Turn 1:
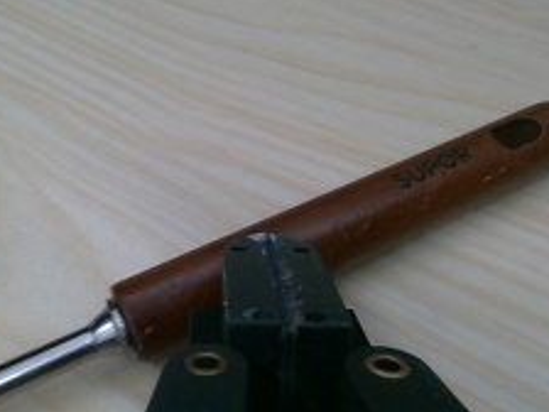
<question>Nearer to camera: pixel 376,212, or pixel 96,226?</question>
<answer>Pixel 376,212.</answer>
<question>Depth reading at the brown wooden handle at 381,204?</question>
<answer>107mm.</answer>
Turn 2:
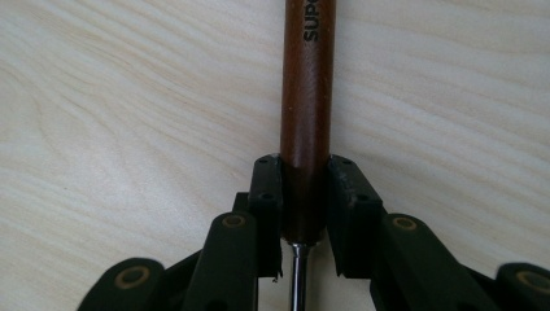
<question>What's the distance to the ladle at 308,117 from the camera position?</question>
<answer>81mm.</answer>
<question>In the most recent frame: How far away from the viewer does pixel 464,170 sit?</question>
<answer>107mm.</answer>
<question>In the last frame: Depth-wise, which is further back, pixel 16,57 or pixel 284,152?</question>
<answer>Pixel 16,57.</answer>
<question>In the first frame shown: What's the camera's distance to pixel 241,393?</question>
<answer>61mm.</answer>
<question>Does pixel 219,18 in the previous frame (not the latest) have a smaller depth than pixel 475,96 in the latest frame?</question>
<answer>No.</answer>
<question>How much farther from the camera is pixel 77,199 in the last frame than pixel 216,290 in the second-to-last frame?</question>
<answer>32mm.</answer>
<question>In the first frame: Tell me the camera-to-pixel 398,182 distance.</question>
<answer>112mm.</answer>
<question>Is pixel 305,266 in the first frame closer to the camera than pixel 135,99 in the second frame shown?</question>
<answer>Yes.</answer>
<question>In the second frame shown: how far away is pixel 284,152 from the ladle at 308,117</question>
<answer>13mm.</answer>
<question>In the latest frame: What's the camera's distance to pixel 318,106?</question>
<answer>81mm.</answer>
